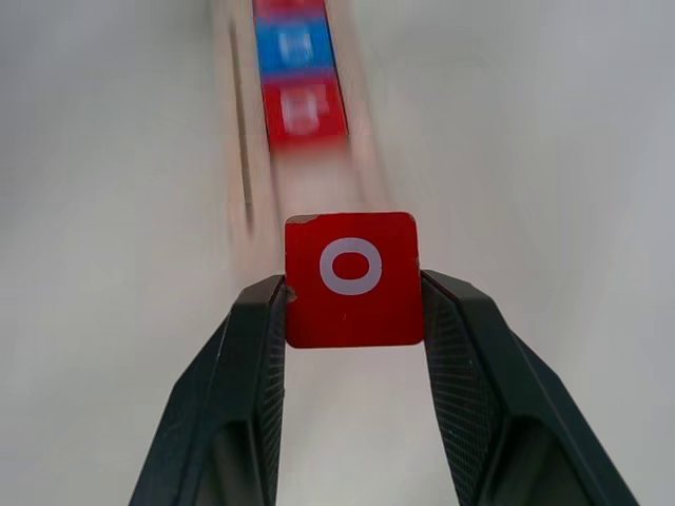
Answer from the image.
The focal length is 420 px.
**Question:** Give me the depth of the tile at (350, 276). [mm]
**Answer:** 97 mm

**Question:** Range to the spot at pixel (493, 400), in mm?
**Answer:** 60 mm

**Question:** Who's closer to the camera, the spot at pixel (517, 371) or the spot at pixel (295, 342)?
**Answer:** the spot at pixel (517, 371)

